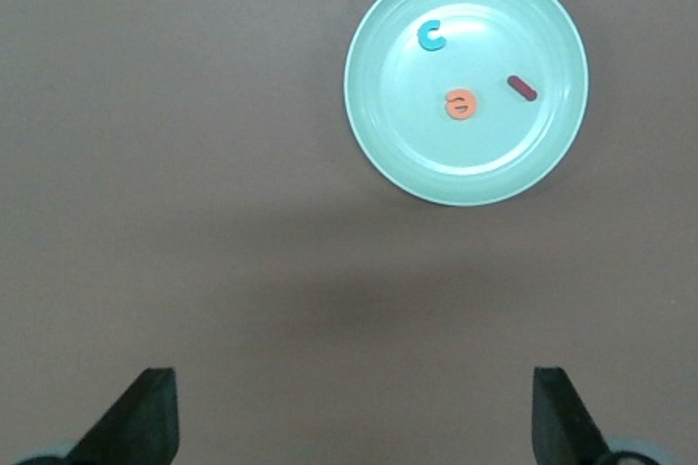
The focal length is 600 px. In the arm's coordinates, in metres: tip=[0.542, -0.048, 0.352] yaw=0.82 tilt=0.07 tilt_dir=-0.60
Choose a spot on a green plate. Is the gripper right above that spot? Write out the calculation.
Green plate: at (482, 156)
Going straight down, the gripper lands at: (378, 167)
Gap right in the picture ~ 0.088 m
Gap up in the picture ~ 0.004 m
Picture right, in the arm's axes = (cos(yaw), sin(yaw)) = (cos(0.82), sin(0.82)) = (0.682, 0.731)
Picture up, in the arm's axes = (-sin(yaw), cos(yaw)) = (-0.731, 0.682)
Move = gap right * picture right + gap up * picture up = 0.088 * (0.682, 0.731) + 0.004 * (-0.731, 0.682) = (0.057, 0.067) m
Goal = tip + move = (0.542, -0.048) + (0.057, 0.067) = (0.599, 0.019) m
Length of the move = sqrt(0.057**2 + 0.067**2) = 0.088 m
Lined up (within 0.02 m)? 0.088 >= 0.02, so no
